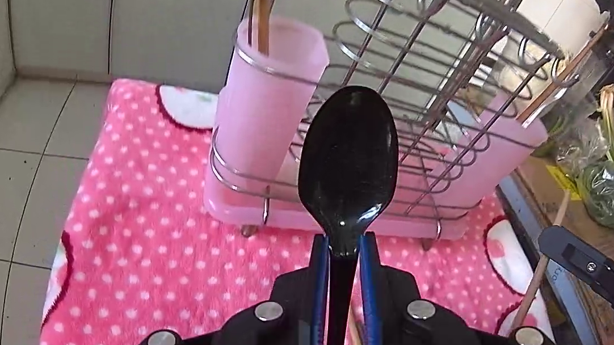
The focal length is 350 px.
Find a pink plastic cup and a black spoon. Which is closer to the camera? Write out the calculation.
Pink plastic cup: at (264, 106), depth ≈ 20.8 cm
Black spoon: at (349, 157), depth ≈ 12.6 cm
Depths: 12.6 < 20.8
Closer to the camera: black spoon
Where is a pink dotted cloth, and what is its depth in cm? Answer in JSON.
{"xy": [144, 262], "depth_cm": 23.0}
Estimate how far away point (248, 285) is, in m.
0.257
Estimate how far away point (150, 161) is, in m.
0.288
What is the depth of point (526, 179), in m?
0.514
